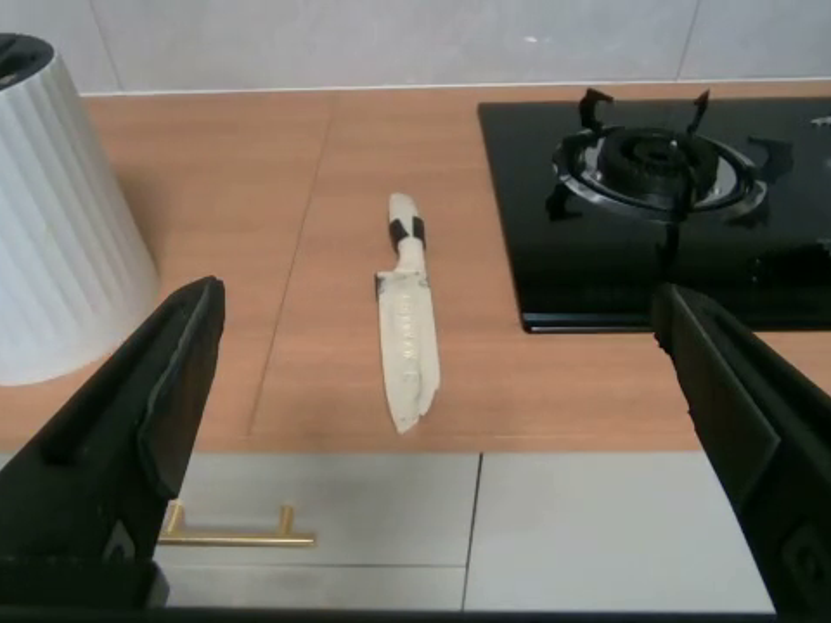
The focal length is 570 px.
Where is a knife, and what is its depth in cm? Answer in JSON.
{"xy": [409, 340], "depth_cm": 41.3}
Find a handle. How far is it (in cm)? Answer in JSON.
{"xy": [296, 537], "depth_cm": 45.8}
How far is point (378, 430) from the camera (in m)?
0.372
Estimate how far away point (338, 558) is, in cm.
53.7
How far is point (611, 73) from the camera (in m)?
0.779
